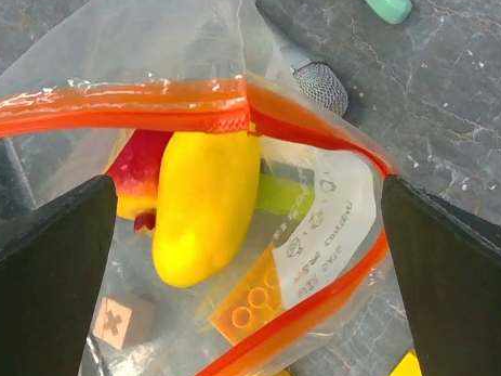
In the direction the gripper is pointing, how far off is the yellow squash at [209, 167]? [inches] 2.9
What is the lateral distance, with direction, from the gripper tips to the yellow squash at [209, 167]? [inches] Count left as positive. +0.9
